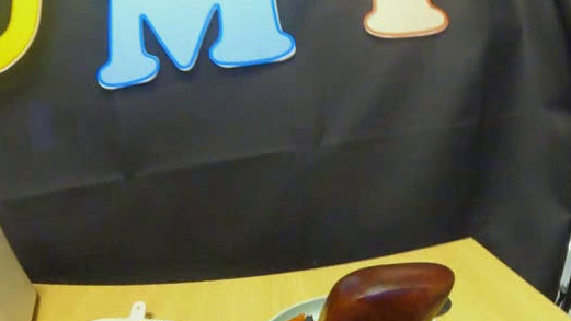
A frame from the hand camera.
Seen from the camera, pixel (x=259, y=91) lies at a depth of 55.0 cm.
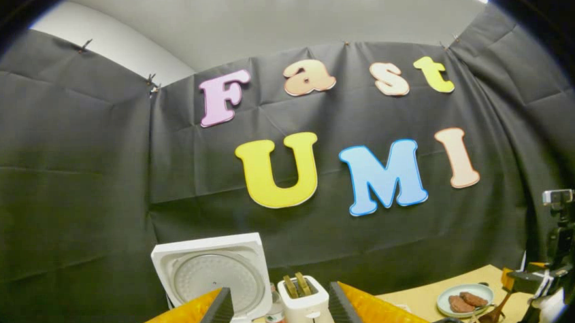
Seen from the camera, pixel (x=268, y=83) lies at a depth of 108.4 cm.
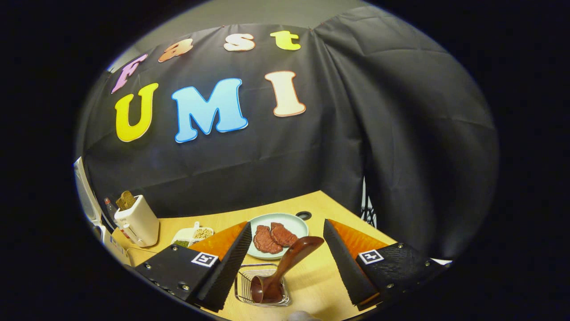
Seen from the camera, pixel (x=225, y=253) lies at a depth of 7.8 cm.
